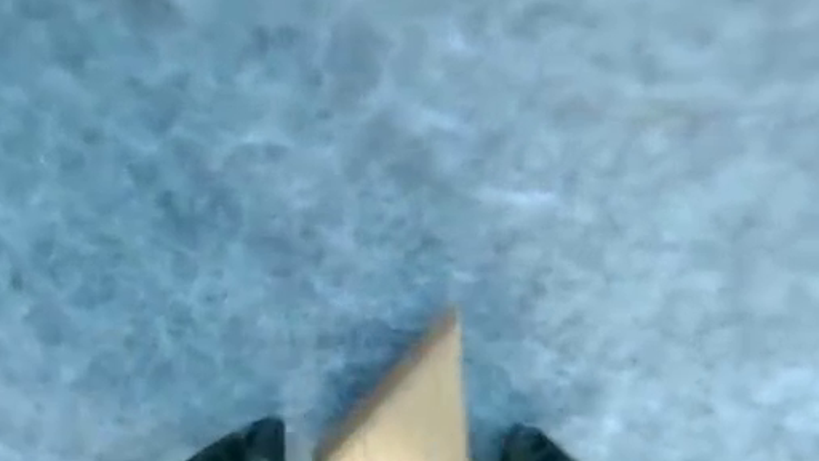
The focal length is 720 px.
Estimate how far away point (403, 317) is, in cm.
10.6
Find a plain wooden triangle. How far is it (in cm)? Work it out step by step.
Pixel: (411, 429)
Opposite edges: (317, 449), (467, 438)
Span in pixels = √((467 − 317)² + (449 − 438)²) = 150 px
Actual span ≈ 2.3 cm
Distance from the camera = focal length × actual span / span in pixels = 720 × 2.3 / 150 = 11.0 cm
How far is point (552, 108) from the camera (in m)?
0.090
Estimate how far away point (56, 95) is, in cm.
9.2
